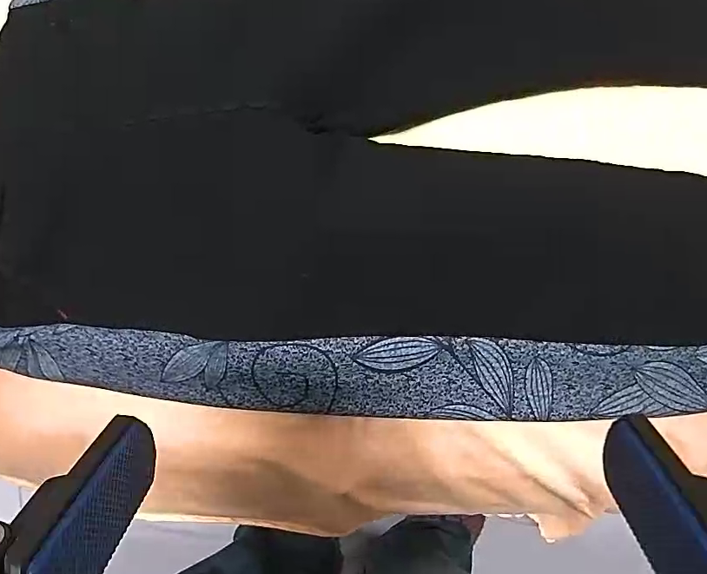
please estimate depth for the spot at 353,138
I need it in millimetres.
334 millimetres or so.

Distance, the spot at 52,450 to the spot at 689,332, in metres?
Somewhere around 0.450 metres.

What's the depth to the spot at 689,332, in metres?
The depth is 0.293 metres.

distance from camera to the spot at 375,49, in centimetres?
Looks like 34.4 centimetres.

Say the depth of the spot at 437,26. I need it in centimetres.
It's roughly 34.3 centimetres from the lens.

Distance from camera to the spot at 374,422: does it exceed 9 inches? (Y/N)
Y.

